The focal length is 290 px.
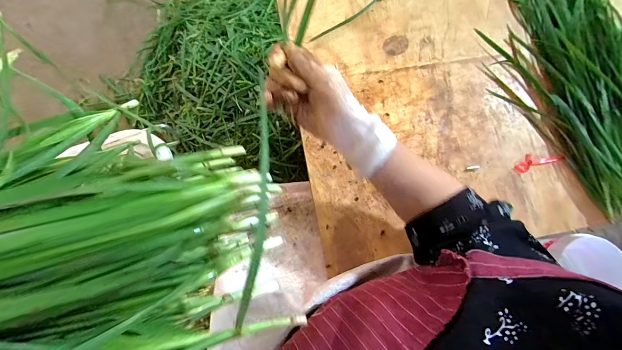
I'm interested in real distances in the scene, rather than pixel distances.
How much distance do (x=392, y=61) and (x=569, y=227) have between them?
1.287 feet

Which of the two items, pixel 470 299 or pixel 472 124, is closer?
pixel 470 299

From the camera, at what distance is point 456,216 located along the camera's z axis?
0.326 m

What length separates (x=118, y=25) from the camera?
1024 millimetres

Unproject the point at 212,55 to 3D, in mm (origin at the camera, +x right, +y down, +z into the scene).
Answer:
(-283, -344, 846)

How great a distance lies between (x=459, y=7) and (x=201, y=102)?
65.4cm

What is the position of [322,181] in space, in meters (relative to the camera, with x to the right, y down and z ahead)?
(0.018, 0.009, 0.446)

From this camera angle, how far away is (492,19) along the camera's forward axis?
536 millimetres

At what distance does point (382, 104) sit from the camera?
47.9 centimetres

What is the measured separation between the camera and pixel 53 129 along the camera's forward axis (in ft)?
0.898

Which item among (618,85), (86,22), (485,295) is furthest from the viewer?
(86,22)

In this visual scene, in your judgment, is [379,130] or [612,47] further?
[612,47]

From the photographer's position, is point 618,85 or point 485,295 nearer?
point 485,295

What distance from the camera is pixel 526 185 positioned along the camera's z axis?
478mm

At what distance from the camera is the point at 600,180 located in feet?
1.521

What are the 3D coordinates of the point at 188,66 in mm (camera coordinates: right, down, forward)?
(-360, -318, 866)

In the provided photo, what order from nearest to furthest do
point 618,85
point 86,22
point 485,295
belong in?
1. point 485,295
2. point 618,85
3. point 86,22

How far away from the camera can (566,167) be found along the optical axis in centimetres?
48.5

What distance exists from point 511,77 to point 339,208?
1.268 ft

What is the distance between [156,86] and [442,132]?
2.988ft

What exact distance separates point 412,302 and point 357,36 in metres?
0.423

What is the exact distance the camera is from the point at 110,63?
3.259 feet

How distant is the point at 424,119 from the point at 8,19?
152.8 cm
